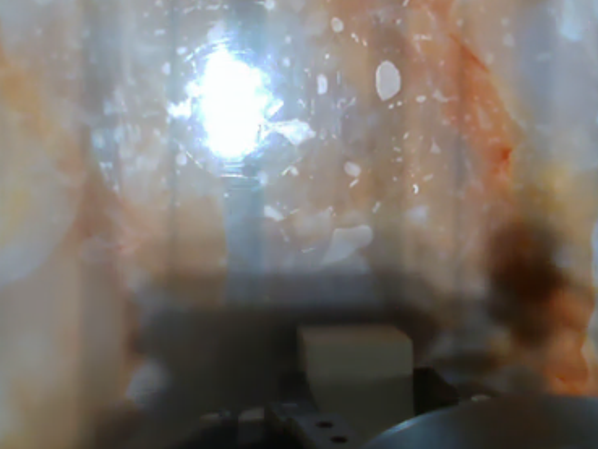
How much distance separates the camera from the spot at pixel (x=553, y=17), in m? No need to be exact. I'd say 0.24 meters.
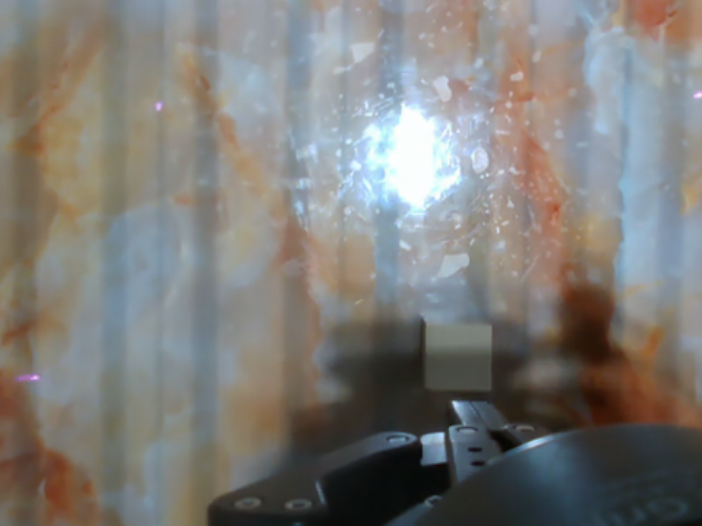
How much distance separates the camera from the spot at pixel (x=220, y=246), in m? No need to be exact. I'd say 0.33 meters.
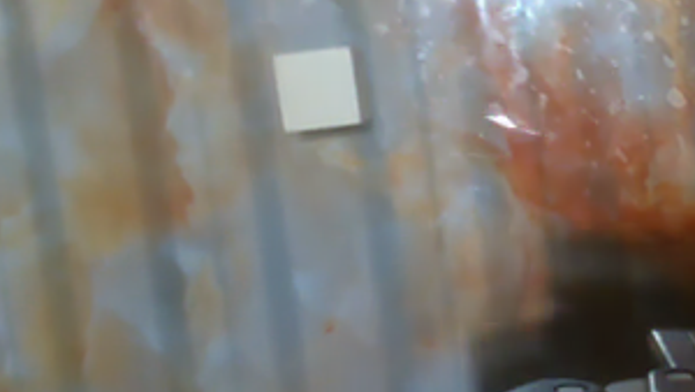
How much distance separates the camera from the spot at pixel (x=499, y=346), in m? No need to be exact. I'd say 0.43 meters.
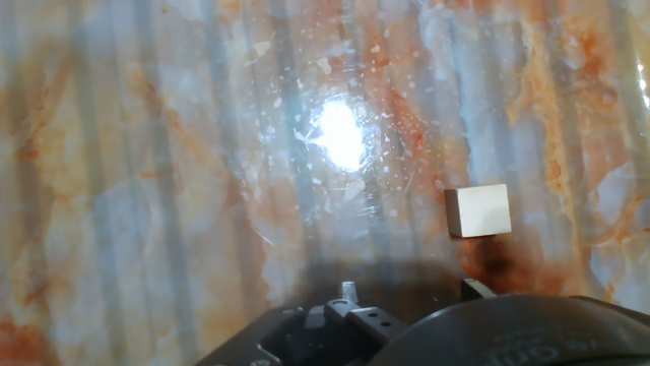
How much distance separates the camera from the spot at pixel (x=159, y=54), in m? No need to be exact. I'd say 0.31 meters.
